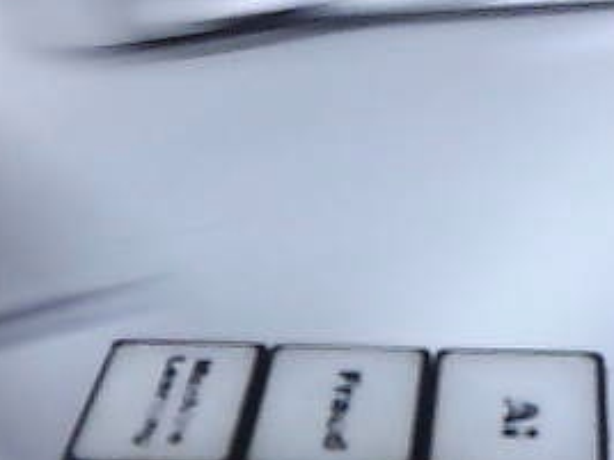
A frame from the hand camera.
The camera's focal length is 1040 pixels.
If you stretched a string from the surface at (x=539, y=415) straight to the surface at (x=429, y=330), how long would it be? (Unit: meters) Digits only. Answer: 0.11
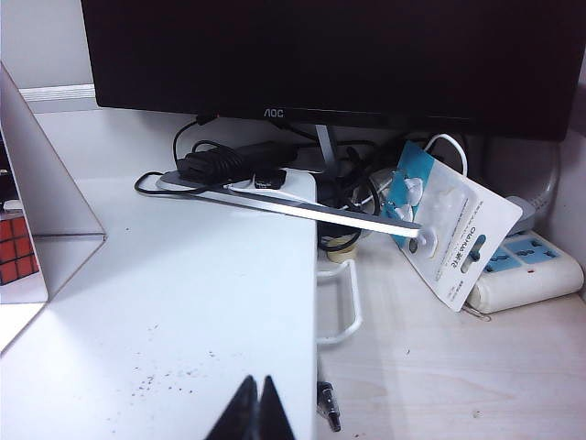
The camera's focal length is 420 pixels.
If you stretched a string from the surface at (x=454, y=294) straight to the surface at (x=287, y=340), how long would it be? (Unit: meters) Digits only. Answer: 0.17
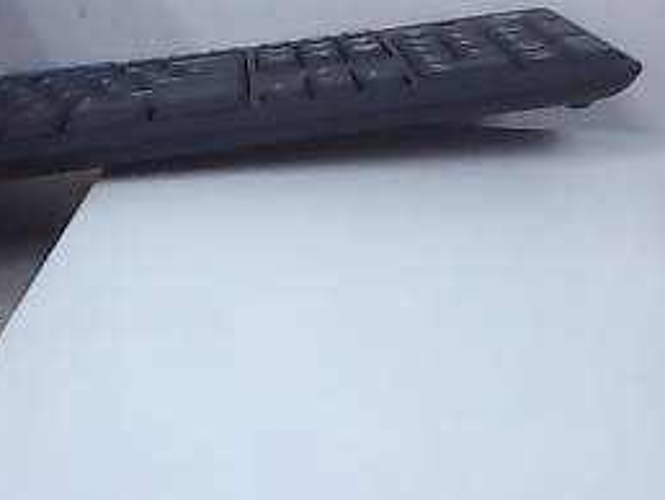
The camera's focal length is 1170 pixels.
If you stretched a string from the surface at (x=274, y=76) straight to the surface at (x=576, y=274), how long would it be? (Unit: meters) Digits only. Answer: 0.16
